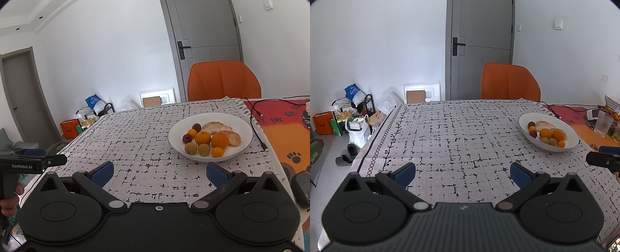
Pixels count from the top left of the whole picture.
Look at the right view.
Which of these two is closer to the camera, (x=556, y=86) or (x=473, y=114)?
(x=473, y=114)

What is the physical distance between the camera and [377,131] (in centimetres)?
39.4

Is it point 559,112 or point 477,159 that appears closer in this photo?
point 477,159

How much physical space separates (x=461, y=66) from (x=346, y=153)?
5.728ft

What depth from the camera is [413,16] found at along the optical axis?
1221 millimetres

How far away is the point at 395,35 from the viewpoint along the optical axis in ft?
4.246

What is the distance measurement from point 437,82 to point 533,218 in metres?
1.797

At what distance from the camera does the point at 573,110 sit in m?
0.646

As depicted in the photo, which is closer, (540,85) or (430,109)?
(430,109)

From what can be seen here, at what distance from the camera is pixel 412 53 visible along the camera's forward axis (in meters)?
1.458

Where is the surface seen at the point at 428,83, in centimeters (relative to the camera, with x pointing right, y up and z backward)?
(-43.6, 56.1, -168.2)

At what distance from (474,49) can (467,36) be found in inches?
7.17

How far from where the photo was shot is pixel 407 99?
65.74 inches

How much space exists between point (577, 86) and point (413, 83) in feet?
5.613

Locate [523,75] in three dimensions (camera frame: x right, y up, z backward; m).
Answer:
(0.417, 0.378, -0.905)

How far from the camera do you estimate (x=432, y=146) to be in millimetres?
343

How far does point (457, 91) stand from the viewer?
5.842ft
